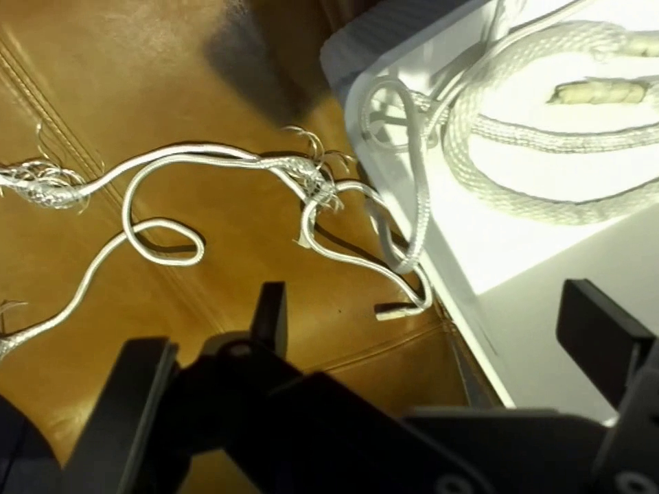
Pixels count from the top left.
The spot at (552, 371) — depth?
~378 millimeters
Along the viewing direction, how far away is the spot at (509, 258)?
~456 millimeters
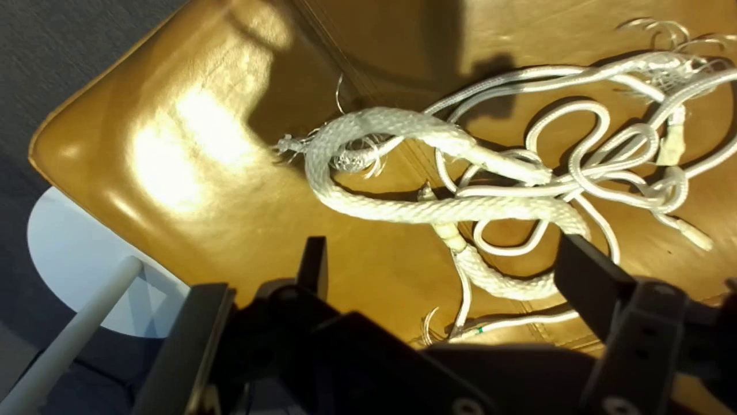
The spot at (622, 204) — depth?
~325 millimeters
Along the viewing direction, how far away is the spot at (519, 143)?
~305 millimeters
